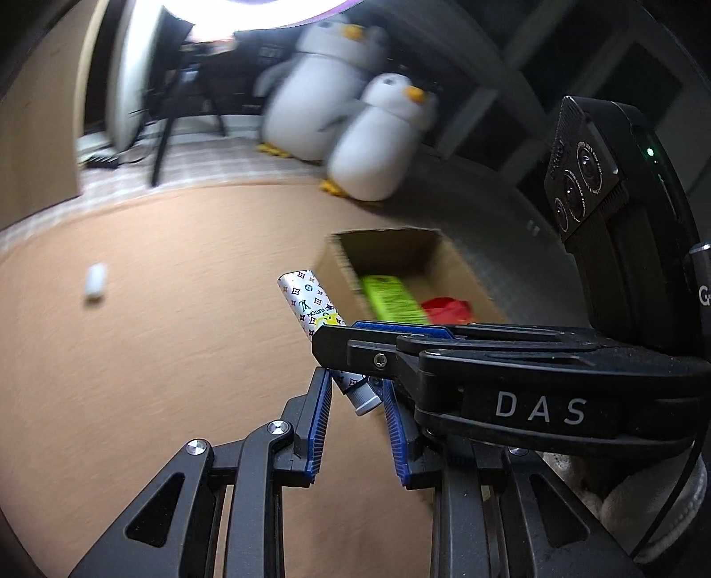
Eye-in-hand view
Query: In terms of depth, which comes first from the camera: point (240, 384) or point (383, 212)?
Result: point (240, 384)
Query: In terms of depth, which comes first from the camera: point (325, 222) or point (567, 299)?
Result: point (325, 222)
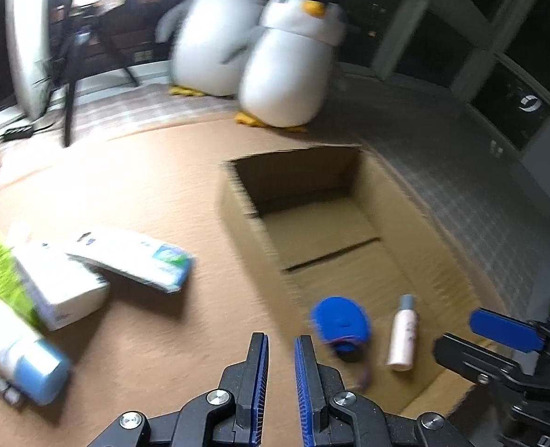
Query: In terms of depth, which comes first from the camera: point (88, 191) or point (193, 328)?
Result: point (193, 328)
Query: In terms of depth, which comes first from the camera: point (462, 103) or point (377, 321)?
Result: point (377, 321)
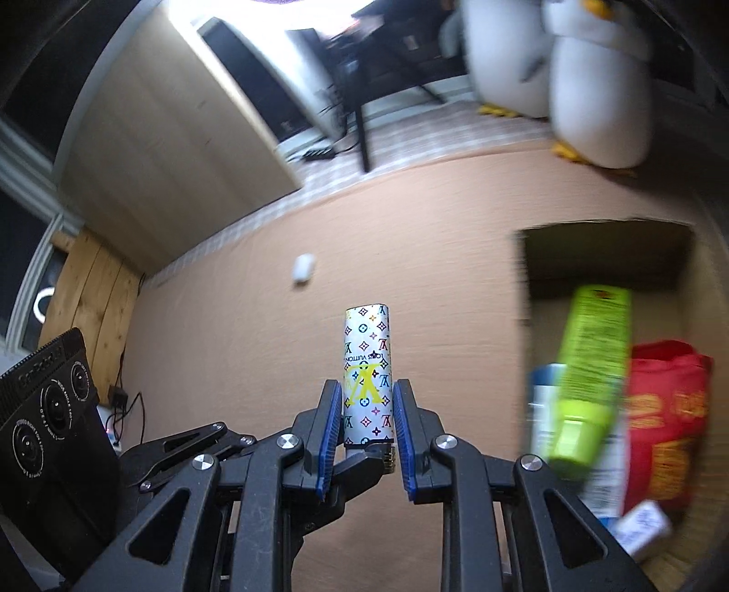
Query: In terms of depth, which comes first from the camera: point (545, 368) or point (187, 110)?
Result: point (545, 368)
Query: In terms of depth, which comes first from the camera: point (522, 404) or point (478, 489)?
Result: point (478, 489)
